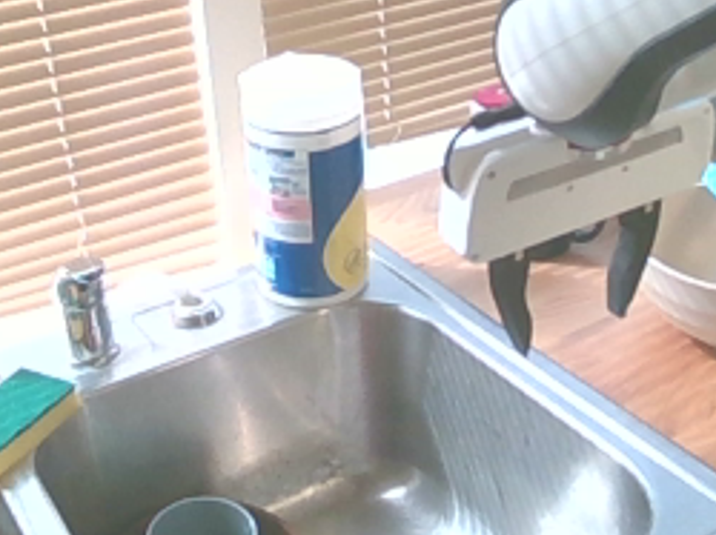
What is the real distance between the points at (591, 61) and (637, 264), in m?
0.310
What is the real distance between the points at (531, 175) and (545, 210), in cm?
2.9
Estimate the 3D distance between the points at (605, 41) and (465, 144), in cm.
18.0
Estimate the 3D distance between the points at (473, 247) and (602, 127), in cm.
18.1
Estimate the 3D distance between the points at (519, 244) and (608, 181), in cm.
7.3
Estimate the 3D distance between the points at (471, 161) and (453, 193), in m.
0.025
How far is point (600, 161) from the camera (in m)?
0.730
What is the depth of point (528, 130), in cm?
71.0
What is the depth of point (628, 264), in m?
0.792
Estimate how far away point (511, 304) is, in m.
0.758
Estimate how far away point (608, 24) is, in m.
0.517
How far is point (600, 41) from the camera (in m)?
0.522
